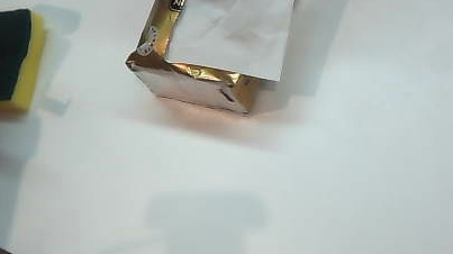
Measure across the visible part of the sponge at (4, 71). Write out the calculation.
Real span: about 10.6 cm
Opposite edges: (1, 109), (10, 11)
Span in pixels = sqrt((10 - 1)^2 + (109 - 11)^2) = 98 px
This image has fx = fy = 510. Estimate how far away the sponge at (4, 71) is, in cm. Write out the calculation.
Distance = focal length * real span / span in pixels = 510 * 10.6 / 98 = 55.2 cm
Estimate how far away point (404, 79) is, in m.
0.36
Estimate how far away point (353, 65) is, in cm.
37.8
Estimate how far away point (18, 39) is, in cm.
53.8
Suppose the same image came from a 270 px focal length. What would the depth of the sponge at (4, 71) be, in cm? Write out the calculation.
Distance = focal length * real span / span in pixels = 270 * 10.6 / 98 = 29.2 cm
